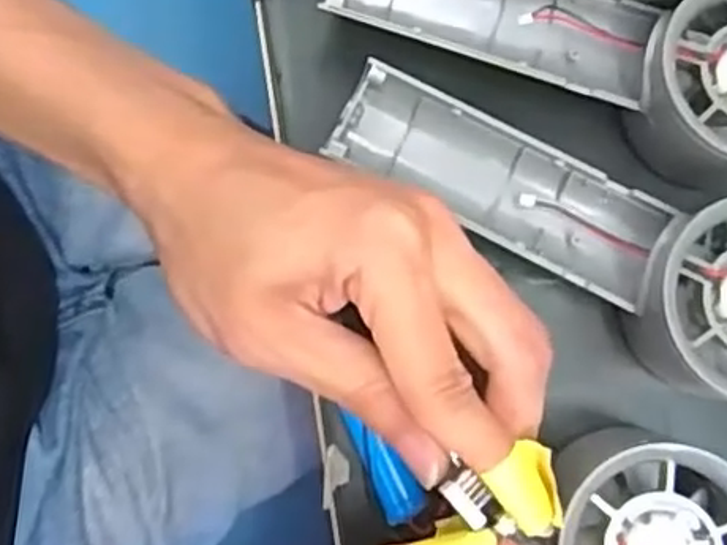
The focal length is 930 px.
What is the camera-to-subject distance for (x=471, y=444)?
24.2 centimetres

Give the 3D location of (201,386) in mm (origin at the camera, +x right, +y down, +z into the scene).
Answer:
(-77, 52, 458)

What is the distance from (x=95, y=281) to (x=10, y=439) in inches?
3.51

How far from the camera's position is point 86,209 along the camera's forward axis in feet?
1.50

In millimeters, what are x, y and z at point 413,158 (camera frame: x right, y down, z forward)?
(16, -37, 293)

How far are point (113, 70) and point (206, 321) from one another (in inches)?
3.47

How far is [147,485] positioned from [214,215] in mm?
238

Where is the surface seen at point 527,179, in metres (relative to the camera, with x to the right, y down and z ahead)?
(0.052, -0.030, 0.289)

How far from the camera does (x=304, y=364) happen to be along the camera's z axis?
0.26 metres

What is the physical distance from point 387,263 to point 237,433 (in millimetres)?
255

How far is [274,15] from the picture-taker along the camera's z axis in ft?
1.05

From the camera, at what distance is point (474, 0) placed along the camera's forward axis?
291 mm

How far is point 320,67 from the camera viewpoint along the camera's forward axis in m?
0.32

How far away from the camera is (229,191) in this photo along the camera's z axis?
25.8 centimetres

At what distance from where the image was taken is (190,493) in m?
0.47

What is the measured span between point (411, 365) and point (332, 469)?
0.08 metres

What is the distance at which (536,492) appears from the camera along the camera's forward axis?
9.76 inches

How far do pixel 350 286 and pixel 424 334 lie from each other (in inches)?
0.90
